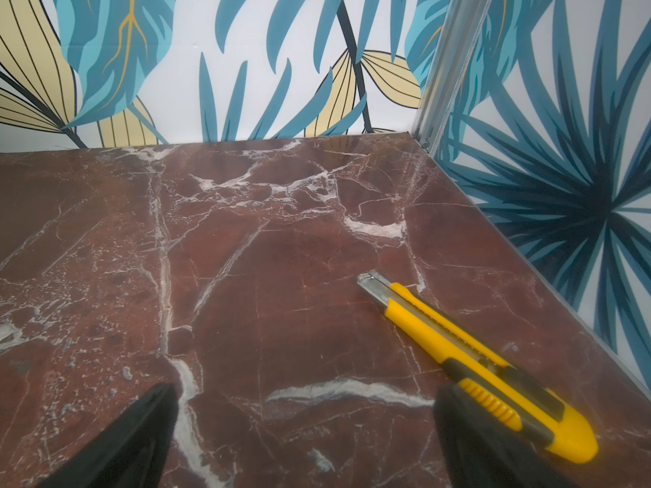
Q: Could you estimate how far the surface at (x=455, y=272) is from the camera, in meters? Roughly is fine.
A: About 0.26m.
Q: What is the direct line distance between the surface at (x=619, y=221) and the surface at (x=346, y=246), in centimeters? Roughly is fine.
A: About 24cm.
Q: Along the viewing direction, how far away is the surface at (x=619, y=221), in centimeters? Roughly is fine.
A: About 27cm.
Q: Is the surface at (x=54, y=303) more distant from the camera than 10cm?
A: Yes.
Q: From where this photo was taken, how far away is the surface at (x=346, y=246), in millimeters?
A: About 271mm.
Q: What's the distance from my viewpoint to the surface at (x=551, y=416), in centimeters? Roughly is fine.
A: About 17cm.
